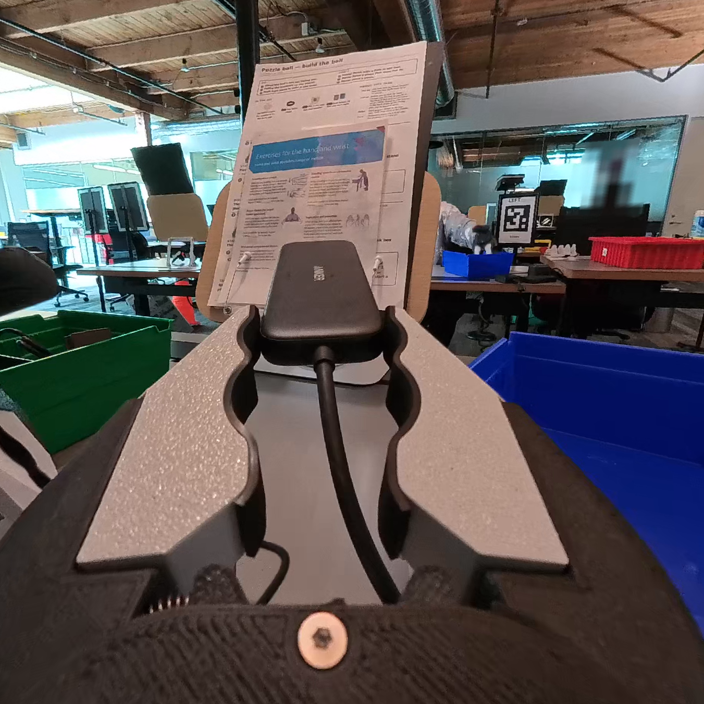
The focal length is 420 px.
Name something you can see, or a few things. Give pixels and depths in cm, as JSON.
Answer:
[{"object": "black hub", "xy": [318, 297], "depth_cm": 14.1}]

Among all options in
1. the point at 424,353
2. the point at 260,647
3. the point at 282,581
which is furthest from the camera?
the point at 282,581

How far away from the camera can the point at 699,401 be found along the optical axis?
0.404m

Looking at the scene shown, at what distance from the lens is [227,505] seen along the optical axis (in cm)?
6.8

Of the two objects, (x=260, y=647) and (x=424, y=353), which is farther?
(x=424, y=353)

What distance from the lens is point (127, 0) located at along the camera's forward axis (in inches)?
171.00

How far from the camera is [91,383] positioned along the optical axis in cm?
42.0

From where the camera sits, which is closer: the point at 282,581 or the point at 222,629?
the point at 222,629

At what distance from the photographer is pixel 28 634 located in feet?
0.166

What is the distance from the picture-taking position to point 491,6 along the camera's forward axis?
4.604 metres

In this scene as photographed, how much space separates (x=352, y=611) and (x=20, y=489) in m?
0.250

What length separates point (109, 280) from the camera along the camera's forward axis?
7.417 ft

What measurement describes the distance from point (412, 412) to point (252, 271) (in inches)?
21.27

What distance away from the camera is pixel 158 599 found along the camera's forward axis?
61 millimetres

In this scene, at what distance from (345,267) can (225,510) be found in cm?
11.0

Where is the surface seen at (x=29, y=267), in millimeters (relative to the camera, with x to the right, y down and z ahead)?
(-202, -53, 244)

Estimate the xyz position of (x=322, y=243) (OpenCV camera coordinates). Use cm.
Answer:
(-1.4, -4.7, 17.8)

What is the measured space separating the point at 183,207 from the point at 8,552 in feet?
7.467
